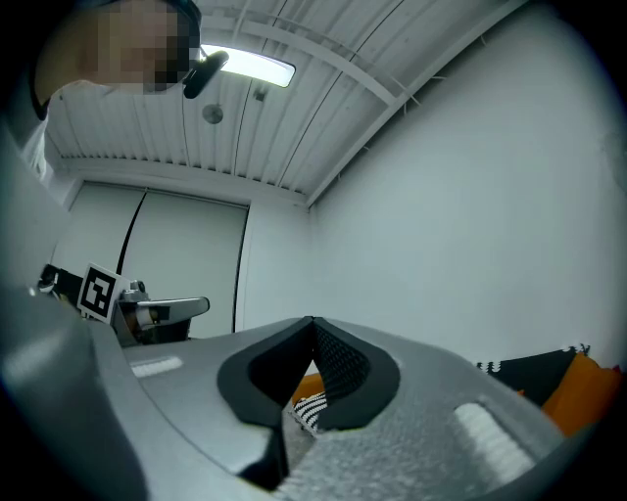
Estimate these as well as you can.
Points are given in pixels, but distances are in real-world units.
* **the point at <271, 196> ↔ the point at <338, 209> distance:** 1.0 m
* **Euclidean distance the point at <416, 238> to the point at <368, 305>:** 0.7 m
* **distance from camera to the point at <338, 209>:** 1.8 m
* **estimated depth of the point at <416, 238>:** 0.9 m
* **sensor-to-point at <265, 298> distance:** 1.7 m
